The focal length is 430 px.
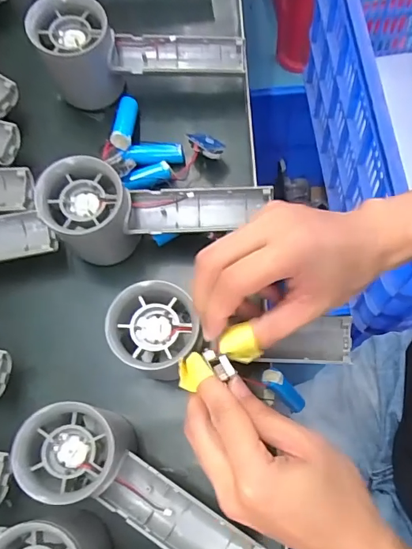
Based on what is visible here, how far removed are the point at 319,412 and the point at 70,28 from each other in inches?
15.81

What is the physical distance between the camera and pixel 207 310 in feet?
0.809

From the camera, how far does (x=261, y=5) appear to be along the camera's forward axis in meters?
1.442

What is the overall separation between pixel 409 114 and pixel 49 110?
27.60 inches

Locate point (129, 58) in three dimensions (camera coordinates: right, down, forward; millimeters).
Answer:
(-53, -162, 394)

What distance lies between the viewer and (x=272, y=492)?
0.197m

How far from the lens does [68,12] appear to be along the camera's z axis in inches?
15.05

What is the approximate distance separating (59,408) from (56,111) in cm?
25.9

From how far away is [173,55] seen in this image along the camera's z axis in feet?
1.285

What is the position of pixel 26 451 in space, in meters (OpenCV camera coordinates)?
(-0.101, 0.108, 0.253)

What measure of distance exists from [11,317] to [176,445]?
0.162 m

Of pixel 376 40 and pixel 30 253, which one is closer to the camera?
pixel 30 253

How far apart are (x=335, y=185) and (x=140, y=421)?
58.5 centimetres

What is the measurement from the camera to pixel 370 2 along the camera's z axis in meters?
0.794

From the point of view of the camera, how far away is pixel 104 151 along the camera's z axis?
0.369 meters

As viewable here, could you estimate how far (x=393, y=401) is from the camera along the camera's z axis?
40.8cm

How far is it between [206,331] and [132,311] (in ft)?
0.200

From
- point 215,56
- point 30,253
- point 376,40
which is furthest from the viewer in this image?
point 376,40

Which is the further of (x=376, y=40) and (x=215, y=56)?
(x=376, y=40)

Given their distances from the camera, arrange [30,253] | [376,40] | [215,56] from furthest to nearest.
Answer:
[376,40] → [215,56] → [30,253]

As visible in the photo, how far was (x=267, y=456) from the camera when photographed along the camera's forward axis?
0.210 m

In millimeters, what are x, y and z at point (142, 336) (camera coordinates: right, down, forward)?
(-37, 46, 284)
